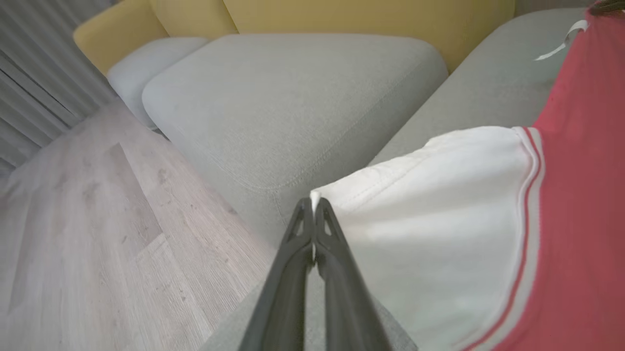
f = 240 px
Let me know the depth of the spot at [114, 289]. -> About 0.813 m.
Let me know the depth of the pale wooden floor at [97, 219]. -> About 1.126 m.
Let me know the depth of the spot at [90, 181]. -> About 1.417 m.
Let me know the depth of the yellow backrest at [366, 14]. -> About 0.641 m.
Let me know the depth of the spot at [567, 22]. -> About 0.379 m.
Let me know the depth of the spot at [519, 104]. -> About 0.284 m.
